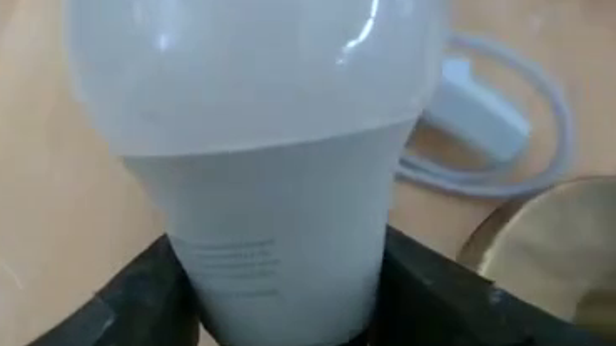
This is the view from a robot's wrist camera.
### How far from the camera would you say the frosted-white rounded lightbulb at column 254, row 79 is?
It's roughly 0.061 metres from the lens.

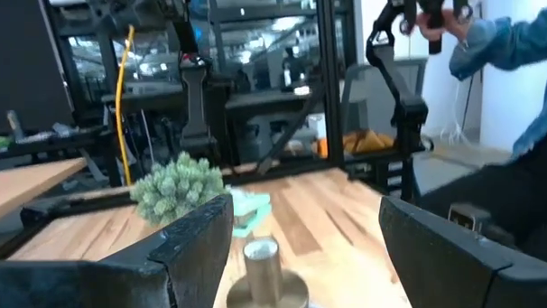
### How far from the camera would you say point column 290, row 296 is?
It's roughly 0.309 metres from the lens.

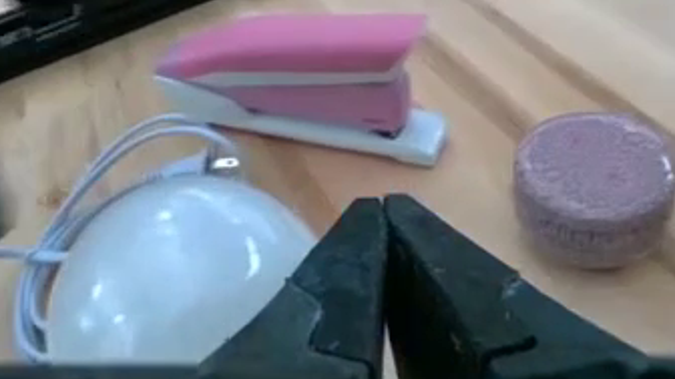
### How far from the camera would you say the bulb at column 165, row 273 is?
It's roughly 0.119 metres from the lens.

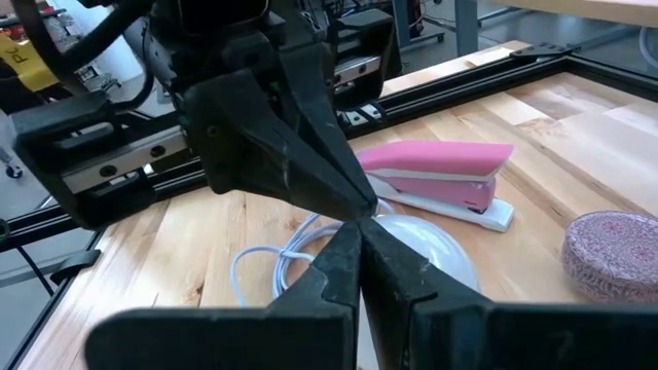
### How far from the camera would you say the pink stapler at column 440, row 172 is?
It's roughly 0.274 metres from the lens.

